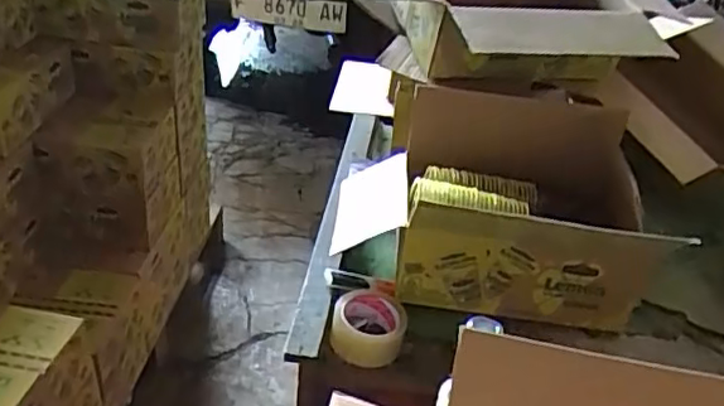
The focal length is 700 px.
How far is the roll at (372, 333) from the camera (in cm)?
95.4
